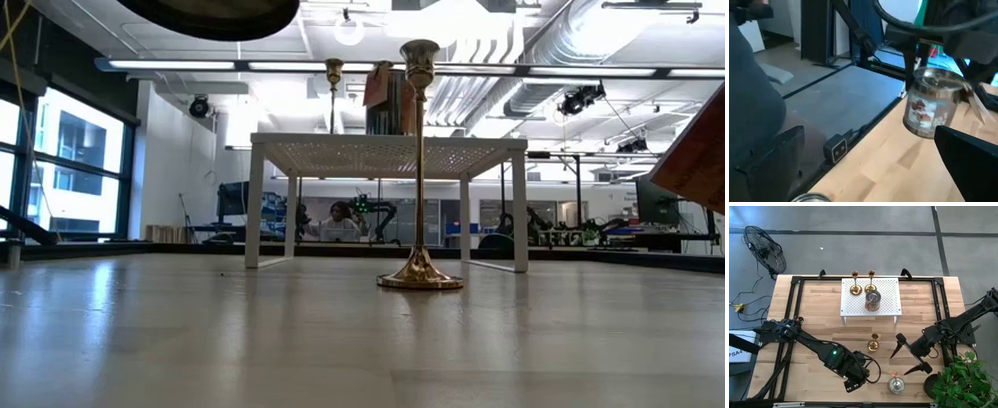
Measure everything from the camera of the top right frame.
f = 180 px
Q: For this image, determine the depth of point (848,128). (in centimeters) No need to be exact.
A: Approximately 168 cm.
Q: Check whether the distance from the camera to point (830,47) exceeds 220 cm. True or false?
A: True.
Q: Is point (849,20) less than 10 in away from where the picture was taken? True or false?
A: False.
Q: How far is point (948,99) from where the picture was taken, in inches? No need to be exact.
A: Approximately 10 in.
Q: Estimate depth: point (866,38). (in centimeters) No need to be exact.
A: Approximately 75 cm.
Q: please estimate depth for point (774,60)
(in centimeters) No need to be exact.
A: Approximately 293 cm.
